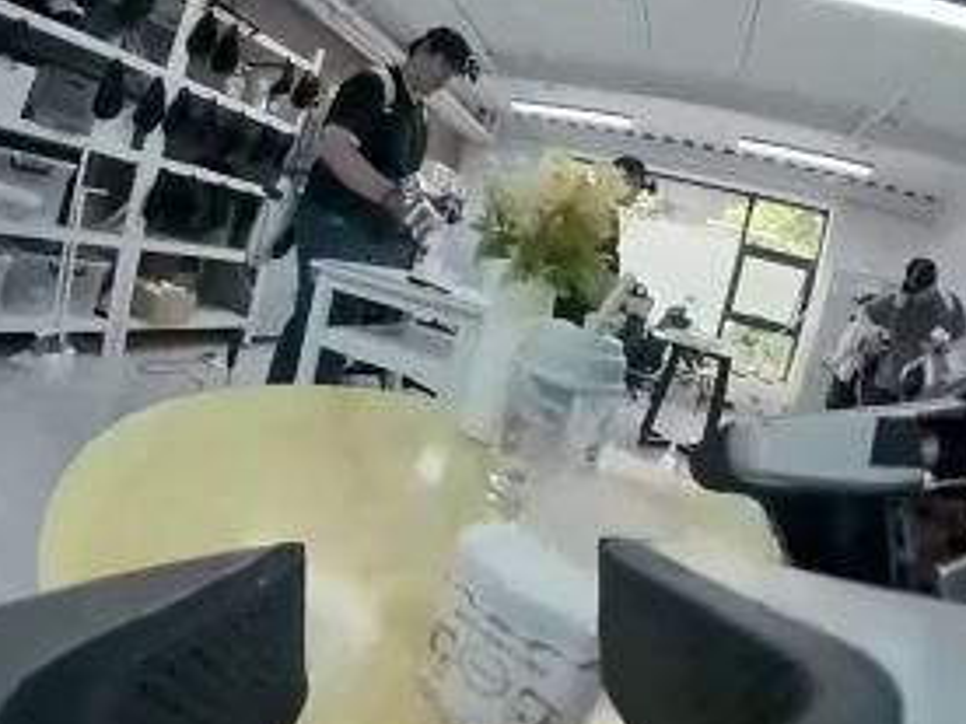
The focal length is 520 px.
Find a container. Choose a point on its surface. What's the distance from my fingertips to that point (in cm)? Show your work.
Where the fingertips would meet: at (502, 531), depth ≈ 11.0 cm
Container: at (565, 386), depth ≈ 40.3 cm
Ahead = object depth - fingertip depth = 40.3 - 11.0 = 29.3 cm
Right of the fingertips ≈ 6.9 cm
Down from the fingertips ≈ 2.2 cm
Straight-line distance = √(ahead² + right² + down²) = √(29.3² + 6.9² + 2.2²) = 30.2 cm
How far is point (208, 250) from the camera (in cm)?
285.7
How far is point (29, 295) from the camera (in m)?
1.97
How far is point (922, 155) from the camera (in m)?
3.53
